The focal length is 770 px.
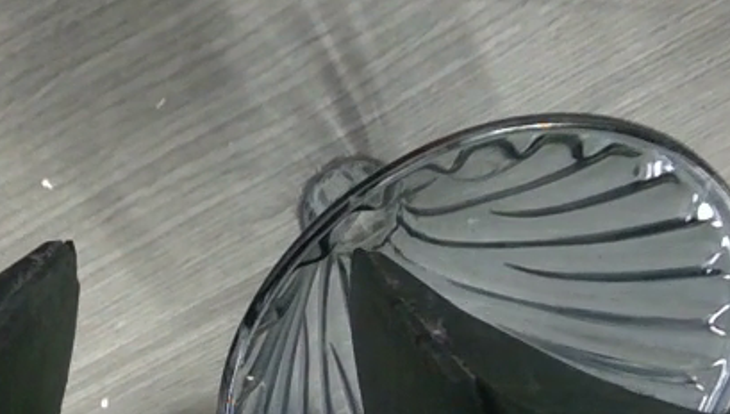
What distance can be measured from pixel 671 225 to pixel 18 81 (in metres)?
0.147

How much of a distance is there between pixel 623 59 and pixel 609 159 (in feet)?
0.324

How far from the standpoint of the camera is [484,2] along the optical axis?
0.696 feet

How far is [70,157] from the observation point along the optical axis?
0.623 ft

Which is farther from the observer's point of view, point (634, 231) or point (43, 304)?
point (634, 231)

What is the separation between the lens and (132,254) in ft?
0.680

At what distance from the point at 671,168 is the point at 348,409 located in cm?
8.8

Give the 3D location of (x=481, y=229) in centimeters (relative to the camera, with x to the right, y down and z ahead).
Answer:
(2.4, 0.5, 17.3)

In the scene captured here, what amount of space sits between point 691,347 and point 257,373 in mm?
89

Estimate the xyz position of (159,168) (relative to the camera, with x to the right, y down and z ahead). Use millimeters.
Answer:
(-55, -10, 200)

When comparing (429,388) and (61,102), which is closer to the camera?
(429,388)

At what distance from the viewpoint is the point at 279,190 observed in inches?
8.43

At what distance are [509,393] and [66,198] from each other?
0.148m

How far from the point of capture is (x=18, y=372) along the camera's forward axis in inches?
3.95

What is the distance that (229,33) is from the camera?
0.627 ft

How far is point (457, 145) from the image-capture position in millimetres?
131

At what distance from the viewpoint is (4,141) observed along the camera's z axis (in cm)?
18.2

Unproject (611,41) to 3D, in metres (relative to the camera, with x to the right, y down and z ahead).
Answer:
(0.068, -0.047, 0.231)

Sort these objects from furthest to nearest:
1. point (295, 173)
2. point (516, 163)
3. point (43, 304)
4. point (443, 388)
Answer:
point (295, 173) > point (516, 163) > point (43, 304) > point (443, 388)

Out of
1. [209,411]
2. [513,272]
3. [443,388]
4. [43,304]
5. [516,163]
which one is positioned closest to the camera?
[443,388]

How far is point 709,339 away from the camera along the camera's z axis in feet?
0.557

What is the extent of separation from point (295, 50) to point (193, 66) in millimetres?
27

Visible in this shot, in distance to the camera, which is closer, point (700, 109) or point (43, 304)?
point (43, 304)
